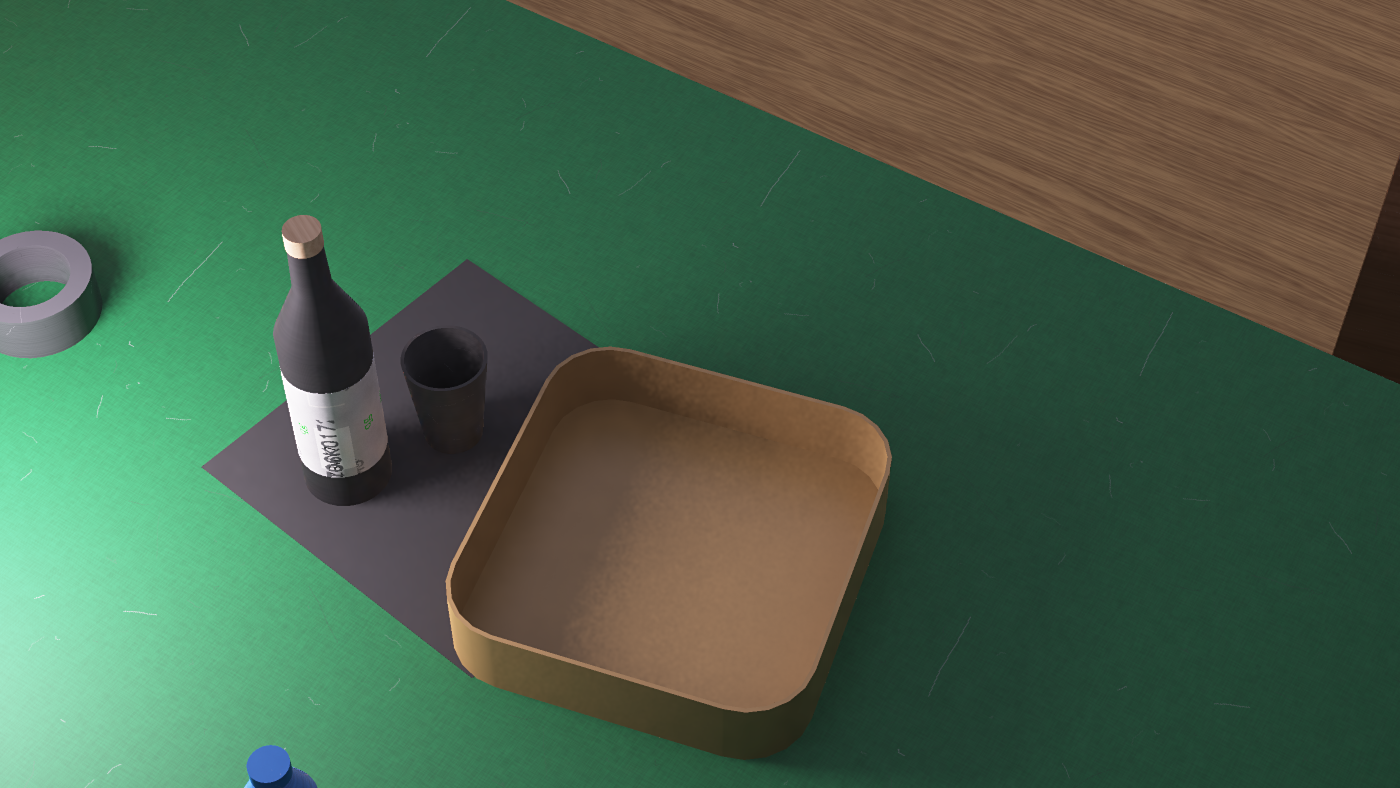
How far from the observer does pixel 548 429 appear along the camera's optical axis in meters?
1.94

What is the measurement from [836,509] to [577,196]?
1.460 feet

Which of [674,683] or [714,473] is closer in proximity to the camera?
[674,683]

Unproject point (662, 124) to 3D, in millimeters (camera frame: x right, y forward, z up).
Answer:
(-37, 2214, 267)

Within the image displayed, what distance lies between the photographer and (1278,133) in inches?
124.09

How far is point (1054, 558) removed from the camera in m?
1.88

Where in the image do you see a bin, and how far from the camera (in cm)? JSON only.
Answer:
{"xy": [671, 551], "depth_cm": 187.6}

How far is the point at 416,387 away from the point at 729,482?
0.920ft

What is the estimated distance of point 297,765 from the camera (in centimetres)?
174.8

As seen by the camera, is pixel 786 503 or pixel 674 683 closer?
pixel 674 683

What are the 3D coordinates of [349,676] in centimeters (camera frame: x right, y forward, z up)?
(-28.3, 180.0, -22.8)

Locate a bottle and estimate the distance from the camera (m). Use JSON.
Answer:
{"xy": [329, 376], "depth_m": 1.779}

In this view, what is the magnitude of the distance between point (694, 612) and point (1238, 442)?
1.675 feet

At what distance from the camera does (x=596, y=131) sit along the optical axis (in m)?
2.21

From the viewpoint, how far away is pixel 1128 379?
2.00 meters

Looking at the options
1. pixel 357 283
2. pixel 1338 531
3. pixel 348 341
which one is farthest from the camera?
pixel 357 283

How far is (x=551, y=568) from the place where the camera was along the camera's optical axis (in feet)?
6.12

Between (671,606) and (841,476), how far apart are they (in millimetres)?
199

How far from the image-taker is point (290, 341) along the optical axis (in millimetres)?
1764
